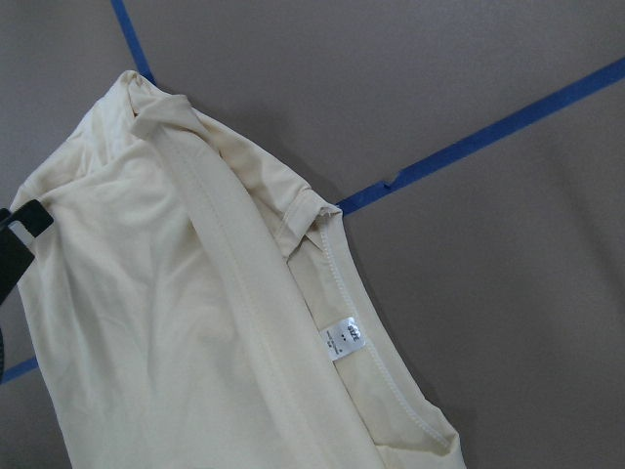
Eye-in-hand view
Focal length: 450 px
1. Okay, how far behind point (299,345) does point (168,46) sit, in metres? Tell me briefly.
That's about 0.050 metres.
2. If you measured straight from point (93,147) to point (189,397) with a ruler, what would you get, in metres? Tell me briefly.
Around 0.205 metres, point to point.
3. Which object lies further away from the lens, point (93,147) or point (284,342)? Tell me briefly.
Point (93,147) is deeper.
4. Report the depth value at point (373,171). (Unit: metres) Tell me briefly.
0.283 metres or so.
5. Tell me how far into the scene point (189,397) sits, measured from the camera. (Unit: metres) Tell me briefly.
Estimated at 0.324 metres.
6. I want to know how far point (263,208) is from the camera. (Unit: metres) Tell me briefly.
Its depth is about 0.308 metres.
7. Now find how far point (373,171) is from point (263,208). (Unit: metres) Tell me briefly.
~0.079 metres
